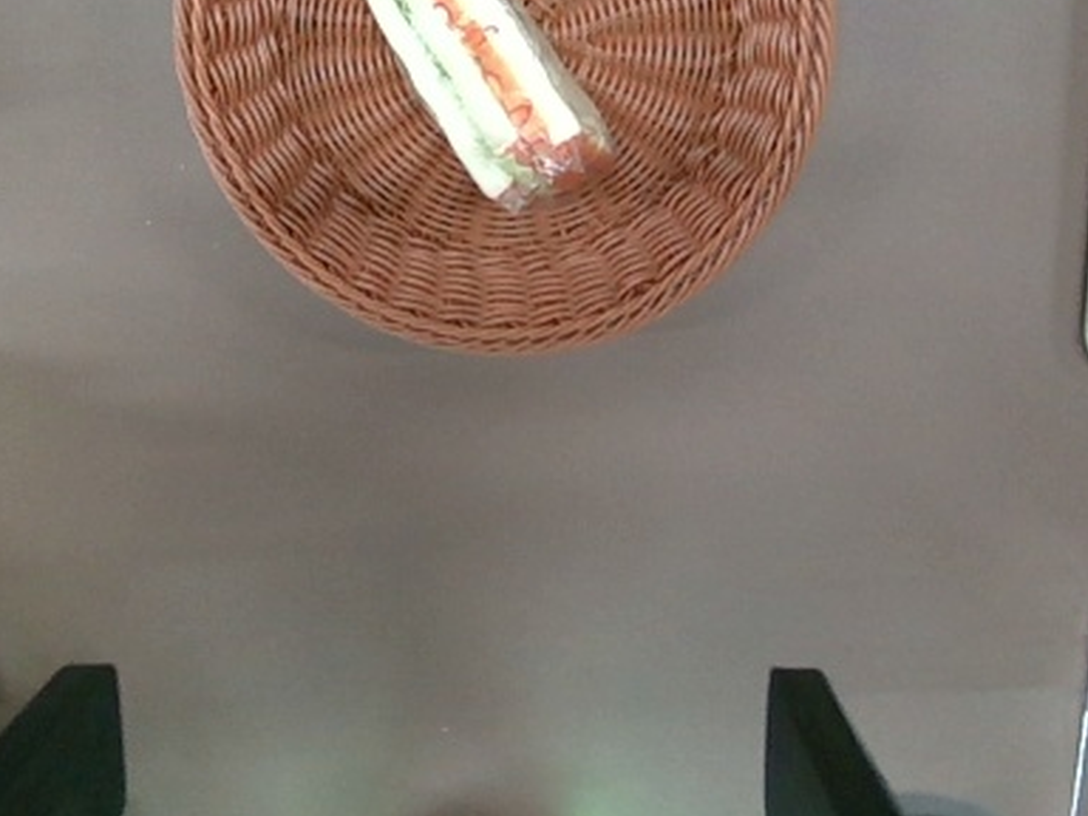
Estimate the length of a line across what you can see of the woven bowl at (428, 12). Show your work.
True span ≈ 28.7 cm
Edges: (177, 12), (831, 12)
Apparent span = 831 - 177 = 654 px
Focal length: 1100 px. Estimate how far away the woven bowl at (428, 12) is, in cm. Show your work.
Distance from the camera = focal length · true span / apparent span = 1100 · 28.7 / 654 = 48.3 cm
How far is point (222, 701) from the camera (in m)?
0.677
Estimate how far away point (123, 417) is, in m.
0.610
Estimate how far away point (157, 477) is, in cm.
62.3
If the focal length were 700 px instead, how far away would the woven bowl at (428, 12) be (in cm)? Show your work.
Distance from the camera = focal length · true span / apparent span = 700 · 28.7 / 654 = 30.7 cm
